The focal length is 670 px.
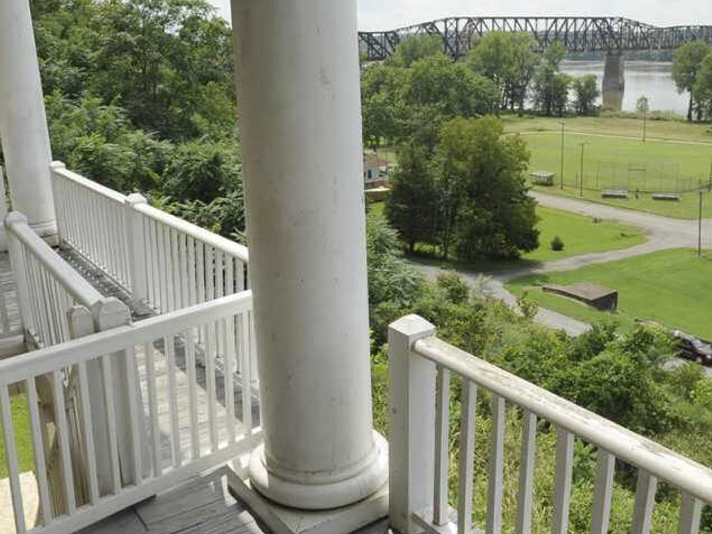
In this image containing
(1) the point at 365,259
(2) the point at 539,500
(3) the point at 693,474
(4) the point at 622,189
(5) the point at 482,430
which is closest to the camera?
(3) the point at 693,474

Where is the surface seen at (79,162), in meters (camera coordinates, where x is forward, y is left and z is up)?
(10.02, 4.20, 1.59)

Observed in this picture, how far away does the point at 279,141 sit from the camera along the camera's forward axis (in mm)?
2054

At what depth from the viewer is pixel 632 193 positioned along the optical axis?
150 feet

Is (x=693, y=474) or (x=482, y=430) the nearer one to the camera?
(x=693, y=474)

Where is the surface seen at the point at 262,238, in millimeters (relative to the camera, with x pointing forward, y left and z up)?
(2198, 310, 95)

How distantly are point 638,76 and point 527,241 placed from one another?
1116 cm

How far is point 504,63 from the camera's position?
3293cm

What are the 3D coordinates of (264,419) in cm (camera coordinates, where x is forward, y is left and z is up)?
(245, 34, -55)

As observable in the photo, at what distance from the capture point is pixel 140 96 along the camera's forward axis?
51.6 feet

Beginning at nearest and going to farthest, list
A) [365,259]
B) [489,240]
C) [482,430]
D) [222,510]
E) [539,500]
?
[365,259] < [222,510] < [539,500] < [482,430] < [489,240]

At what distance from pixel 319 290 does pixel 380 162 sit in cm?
3157

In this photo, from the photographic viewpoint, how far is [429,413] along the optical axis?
7.39 feet

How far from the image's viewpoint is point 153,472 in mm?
2624

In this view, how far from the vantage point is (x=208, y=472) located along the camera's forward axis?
291cm

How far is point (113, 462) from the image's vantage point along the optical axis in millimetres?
2492

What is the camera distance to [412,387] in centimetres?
222

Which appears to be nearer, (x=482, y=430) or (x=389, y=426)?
(x=389, y=426)

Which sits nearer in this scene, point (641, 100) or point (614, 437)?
point (614, 437)

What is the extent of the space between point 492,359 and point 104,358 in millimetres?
15095

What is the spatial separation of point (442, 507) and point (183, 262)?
218 centimetres

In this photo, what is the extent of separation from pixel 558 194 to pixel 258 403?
47428 millimetres

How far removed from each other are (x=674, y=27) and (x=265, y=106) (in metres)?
37.4
